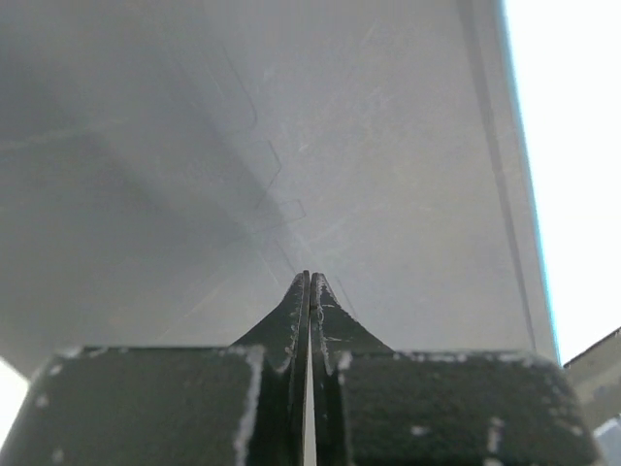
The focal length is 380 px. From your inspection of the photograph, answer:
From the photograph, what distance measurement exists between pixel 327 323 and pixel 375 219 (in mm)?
121

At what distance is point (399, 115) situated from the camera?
18.6cm

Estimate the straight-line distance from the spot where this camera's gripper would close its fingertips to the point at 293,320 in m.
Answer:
0.05

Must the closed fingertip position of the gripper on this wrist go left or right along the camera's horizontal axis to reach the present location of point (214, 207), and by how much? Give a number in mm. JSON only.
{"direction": "left", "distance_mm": 46}

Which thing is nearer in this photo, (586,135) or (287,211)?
(287,211)

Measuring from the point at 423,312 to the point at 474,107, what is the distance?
12.4 cm

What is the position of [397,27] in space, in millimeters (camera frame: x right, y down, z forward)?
(38, -94, 170)

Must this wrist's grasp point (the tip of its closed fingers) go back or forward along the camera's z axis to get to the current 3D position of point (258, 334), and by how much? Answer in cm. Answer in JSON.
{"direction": "back", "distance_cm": 6.2}

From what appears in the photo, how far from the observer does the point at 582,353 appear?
35.4 centimetres

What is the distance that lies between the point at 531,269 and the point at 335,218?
141 mm

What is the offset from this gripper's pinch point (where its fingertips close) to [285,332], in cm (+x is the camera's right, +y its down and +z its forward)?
(-0.5, 0.5, -6.2)

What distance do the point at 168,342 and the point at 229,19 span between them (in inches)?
6.38

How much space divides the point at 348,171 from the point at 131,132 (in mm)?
102

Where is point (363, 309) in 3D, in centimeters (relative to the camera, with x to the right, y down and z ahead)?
(3.0, 4.4, 22.7)

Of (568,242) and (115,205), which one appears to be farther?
(568,242)

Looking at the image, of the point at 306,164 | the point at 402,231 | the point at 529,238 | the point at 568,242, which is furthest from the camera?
the point at 568,242

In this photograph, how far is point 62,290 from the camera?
182mm

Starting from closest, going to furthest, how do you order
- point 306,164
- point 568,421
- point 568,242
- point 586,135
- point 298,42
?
point 568,421 < point 298,42 < point 306,164 < point 586,135 < point 568,242

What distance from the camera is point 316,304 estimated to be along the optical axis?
0.11 metres

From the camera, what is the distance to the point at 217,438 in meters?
0.03

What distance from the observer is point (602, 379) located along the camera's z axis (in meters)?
0.37

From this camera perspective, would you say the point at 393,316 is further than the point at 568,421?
Yes

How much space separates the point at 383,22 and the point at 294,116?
57 millimetres

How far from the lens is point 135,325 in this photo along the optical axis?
19.8 cm

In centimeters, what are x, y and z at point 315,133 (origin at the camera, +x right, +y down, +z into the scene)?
(0.1, -4.9, 18.2)

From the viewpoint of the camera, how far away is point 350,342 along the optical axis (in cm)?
8.2

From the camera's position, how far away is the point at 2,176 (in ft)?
0.52
